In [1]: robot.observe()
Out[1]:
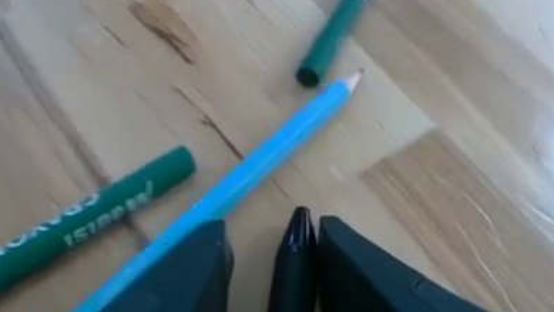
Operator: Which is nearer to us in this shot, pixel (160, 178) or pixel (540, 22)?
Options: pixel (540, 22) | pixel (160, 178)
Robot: pixel (160, 178)
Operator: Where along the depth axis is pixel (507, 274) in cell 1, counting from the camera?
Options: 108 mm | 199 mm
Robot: 108 mm
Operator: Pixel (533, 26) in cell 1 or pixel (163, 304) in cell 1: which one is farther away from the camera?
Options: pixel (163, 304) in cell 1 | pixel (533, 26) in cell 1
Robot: pixel (533, 26) in cell 1
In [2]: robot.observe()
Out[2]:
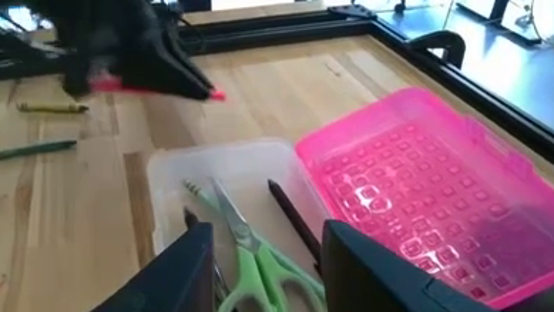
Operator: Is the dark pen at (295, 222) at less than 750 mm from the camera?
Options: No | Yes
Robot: Yes
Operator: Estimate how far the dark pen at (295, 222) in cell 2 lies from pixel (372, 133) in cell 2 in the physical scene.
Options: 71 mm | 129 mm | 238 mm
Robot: 129 mm
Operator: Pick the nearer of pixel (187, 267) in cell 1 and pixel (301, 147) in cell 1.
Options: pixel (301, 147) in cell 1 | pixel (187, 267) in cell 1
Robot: pixel (187, 267) in cell 1
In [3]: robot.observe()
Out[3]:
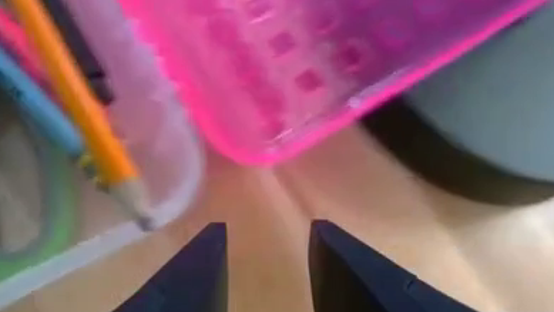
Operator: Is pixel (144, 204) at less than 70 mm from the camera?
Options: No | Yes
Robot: No
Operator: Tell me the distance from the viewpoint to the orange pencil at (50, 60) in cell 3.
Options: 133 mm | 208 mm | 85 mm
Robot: 133 mm
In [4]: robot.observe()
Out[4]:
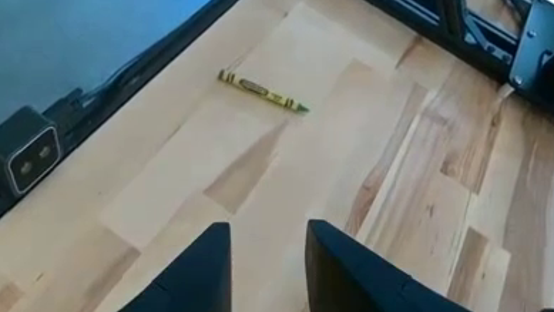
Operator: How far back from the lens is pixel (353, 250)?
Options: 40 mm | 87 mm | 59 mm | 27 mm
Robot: 87 mm
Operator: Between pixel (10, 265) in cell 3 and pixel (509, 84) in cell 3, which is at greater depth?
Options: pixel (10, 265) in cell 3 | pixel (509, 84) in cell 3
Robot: pixel (509, 84) in cell 3
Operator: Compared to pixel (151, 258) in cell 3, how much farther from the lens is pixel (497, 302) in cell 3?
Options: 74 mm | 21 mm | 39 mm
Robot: 39 mm
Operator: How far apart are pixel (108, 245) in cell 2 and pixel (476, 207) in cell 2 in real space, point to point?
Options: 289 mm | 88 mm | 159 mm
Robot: 289 mm
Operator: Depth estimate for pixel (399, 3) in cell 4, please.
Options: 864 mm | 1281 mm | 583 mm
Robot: 583 mm
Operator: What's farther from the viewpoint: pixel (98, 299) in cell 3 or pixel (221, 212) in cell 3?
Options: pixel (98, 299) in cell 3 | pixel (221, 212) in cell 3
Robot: pixel (221, 212) in cell 3
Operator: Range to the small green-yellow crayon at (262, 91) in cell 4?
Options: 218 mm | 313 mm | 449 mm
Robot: 449 mm
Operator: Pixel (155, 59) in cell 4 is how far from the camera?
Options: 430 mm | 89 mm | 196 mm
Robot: 430 mm
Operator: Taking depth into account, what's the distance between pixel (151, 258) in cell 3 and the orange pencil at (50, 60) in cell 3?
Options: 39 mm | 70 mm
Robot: 70 mm
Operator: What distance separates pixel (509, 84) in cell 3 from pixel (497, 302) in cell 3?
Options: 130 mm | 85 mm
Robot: 85 mm
